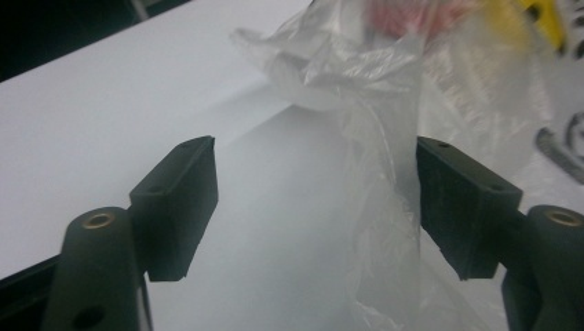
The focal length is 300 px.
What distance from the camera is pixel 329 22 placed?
0.17 meters

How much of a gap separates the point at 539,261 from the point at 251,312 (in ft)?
0.44

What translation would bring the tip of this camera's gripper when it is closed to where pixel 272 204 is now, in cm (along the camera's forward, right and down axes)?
(8.4, -2.3, 2.3)

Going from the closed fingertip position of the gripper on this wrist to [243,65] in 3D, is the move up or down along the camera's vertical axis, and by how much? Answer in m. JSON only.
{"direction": "up", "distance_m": 0.103}

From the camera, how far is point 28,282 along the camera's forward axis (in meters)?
0.06

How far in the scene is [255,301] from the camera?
6.31 inches

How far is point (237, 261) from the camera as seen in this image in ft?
0.57

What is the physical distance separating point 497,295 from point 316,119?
0.16 meters

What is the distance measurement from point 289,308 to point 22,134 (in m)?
0.30

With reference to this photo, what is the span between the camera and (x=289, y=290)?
0.530 feet

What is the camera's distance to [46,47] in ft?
4.78

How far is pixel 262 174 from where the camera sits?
212 mm

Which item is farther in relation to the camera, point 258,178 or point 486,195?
point 258,178

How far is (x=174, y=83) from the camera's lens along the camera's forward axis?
0.972ft

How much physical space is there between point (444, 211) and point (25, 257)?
252 mm

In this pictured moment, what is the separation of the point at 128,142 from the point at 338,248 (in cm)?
19.5

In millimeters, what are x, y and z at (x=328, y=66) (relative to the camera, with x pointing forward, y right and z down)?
(167, 20, -55)

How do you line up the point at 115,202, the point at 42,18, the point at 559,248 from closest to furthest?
the point at 559,248 < the point at 115,202 < the point at 42,18

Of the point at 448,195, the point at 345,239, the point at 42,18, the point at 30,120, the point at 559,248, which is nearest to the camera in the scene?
the point at 559,248

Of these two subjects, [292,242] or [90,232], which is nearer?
[90,232]

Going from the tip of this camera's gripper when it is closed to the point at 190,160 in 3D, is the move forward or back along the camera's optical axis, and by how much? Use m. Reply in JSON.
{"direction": "back", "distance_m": 0.022}

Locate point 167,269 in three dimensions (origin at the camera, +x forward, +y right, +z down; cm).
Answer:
(7.9, -3.3, 2.8)

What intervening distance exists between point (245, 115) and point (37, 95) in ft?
0.81

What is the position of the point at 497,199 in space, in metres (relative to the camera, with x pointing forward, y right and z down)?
(0.073, 0.051, 0.008)

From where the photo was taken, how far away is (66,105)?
0.986 ft

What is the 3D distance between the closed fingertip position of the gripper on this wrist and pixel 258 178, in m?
0.10
